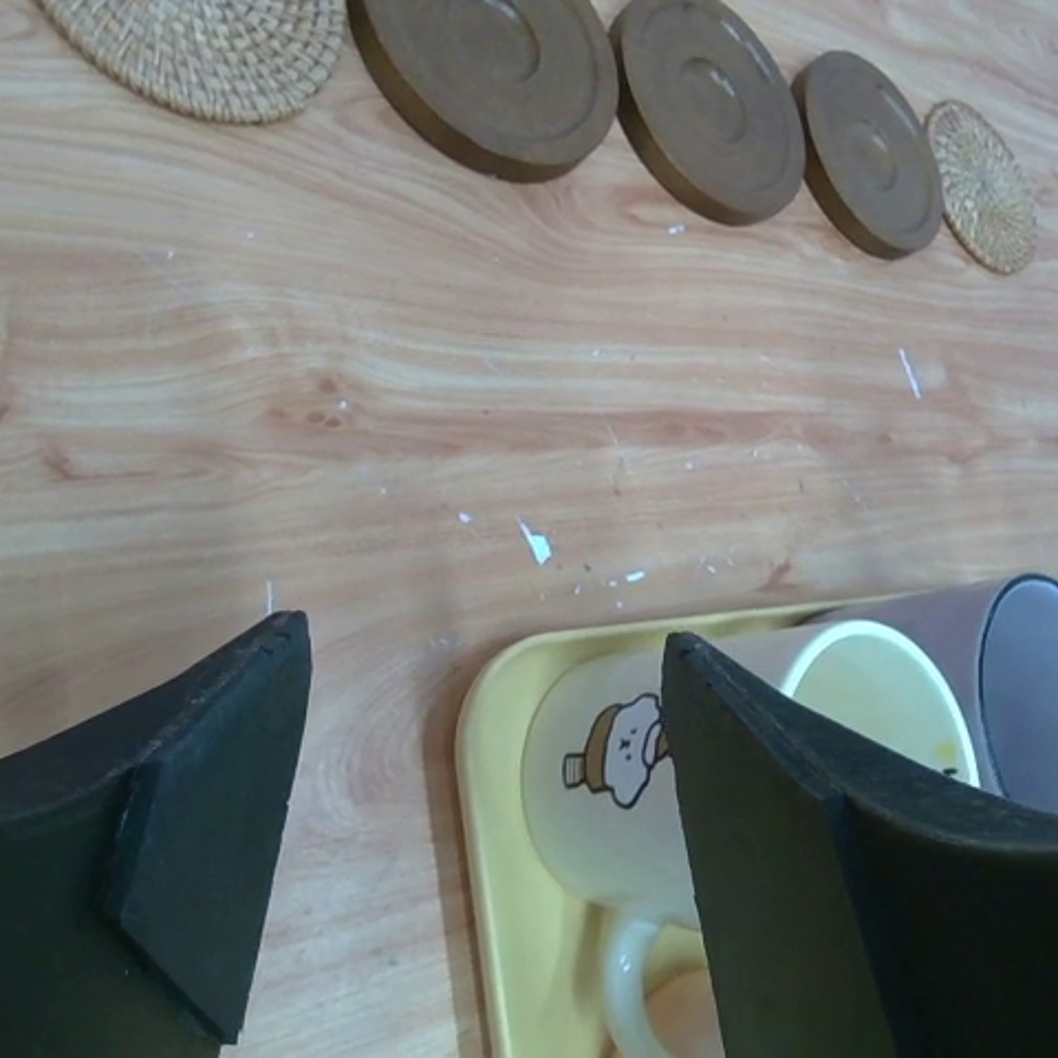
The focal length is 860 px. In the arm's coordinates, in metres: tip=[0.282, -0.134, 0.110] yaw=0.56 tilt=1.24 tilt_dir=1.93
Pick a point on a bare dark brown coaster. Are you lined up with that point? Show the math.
Bare dark brown coaster: at (873, 175)
Where the gripper would land if lowered straight down: (298, 699)
Error right in the image ~ 0.267 m
Error up in the image ~ 0.285 m
Image right, in the arm's axes = (cos(yaw), sin(yaw)) = (cos(0.56), sin(0.56)) = (0.847, 0.531)
Image up, in the arm's axes = (-sin(yaw), cos(yaw)) = (-0.531, 0.847)
Move = error right * image right + error up * image up = 0.267 * (0.847, 0.531) + 0.285 * (-0.531, 0.847) = (0.075, 0.383) m
Goal = tip + move = (0.282, -0.134) + (0.075, 0.383) = (0.357, 0.249) m
Length of the move = sqrt(0.075**2 + 0.383**2) = 0.390 m
Lined up (within 0.02 m)? 0.390 >= 0.02, so no
